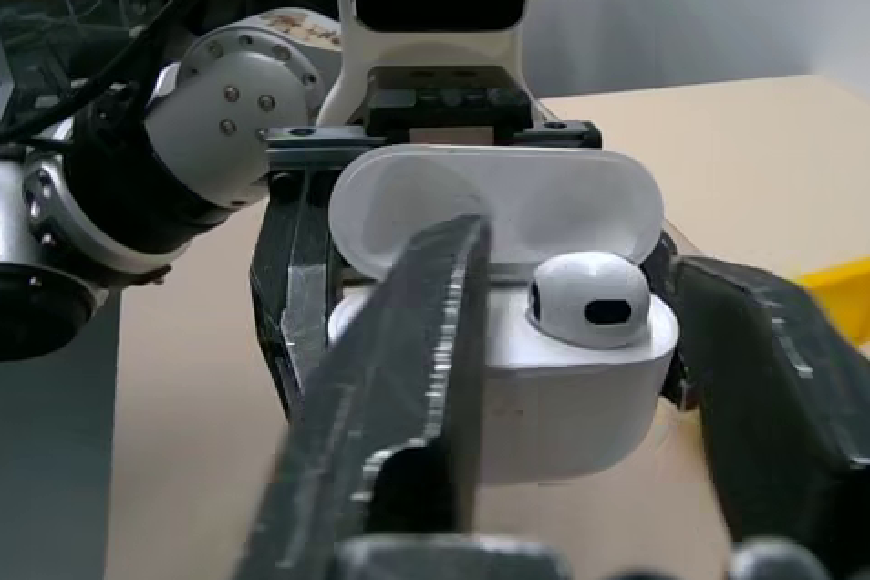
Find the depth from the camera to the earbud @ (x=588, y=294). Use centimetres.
10.2 cm or so.

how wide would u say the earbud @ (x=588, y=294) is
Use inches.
Probably around 0.7 in.

